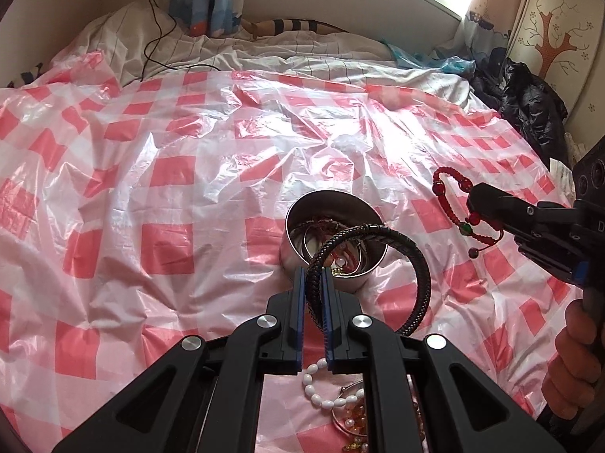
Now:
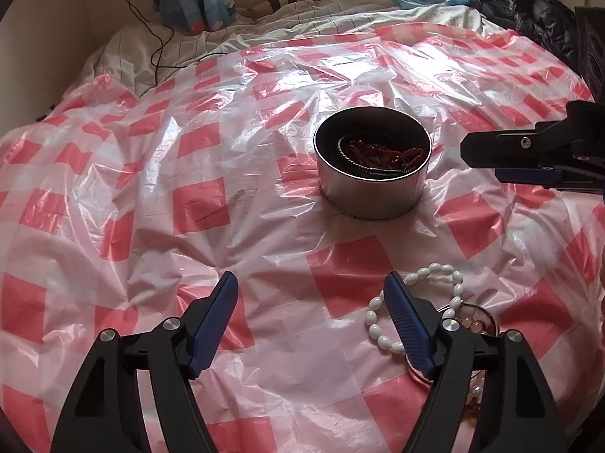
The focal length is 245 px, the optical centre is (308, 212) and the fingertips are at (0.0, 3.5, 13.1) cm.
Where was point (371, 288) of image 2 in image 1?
[311, 357]
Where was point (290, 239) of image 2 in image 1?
[247, 303]
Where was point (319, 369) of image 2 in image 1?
[264, 413]
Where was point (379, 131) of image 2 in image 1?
[342, 222]
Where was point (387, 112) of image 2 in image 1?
[353, 201]
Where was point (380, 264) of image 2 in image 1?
[320, 338]
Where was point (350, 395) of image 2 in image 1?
[286, 435]
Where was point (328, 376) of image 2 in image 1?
[270, 419]
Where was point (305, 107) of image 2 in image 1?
[280, 164]
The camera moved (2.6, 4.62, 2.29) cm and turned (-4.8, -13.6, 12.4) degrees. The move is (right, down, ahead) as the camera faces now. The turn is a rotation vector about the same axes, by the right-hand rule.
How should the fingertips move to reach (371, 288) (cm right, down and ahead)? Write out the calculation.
In image 1: (311, 357)
Lens distortion: too large to triangulate
Depth ≈ 15.7 cm
Right of the camera ≈ 4.3 cm
Down from the camera ≈ 5.2 cm
Offset = (right, down, depth) - fingertips = (4.3, 5.2, 15.7) - (0.0, 3.5, 13.1) = (4.3, 1.7, 2.6) cm
Between the fingers? no
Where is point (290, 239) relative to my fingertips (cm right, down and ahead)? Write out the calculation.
In image 1: (247, 303)
Lens distortion: too large to triangulate
Depth ≈ 18.8 cm
Right of the camera = (x - centre x) * depth / focal length = (290 - 308) * 18.8 / 245 = -1.4 cm
Down from the camera = (y - centre y) * depth / focal length = (239 - 212) * 18.8 / 245 = 2.1 cm
Offset = (right, down, depth) - fingertips = (-1.4, 2.1, 18.8) - (0.0, 3.5, 13.1) = (-1.4, -1.4, 5.7) cm
Between the fingers? no
